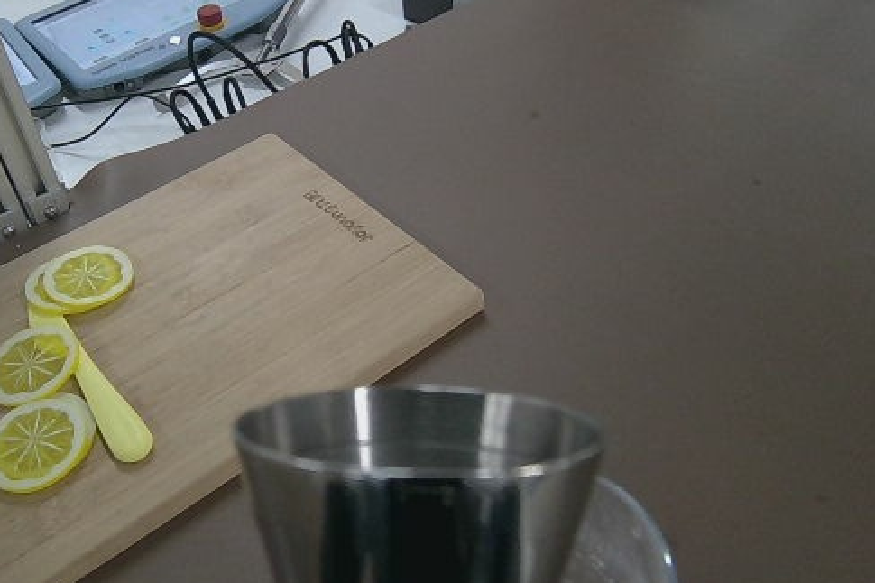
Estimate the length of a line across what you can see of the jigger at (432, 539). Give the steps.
Actual size ≈ 7.3 cm
Edges: (262, 539), (576, 539)
Apparent size = 576 - 262 = 314 px
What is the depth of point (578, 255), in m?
0.554
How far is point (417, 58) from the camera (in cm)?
75.2
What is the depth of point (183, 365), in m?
0.497
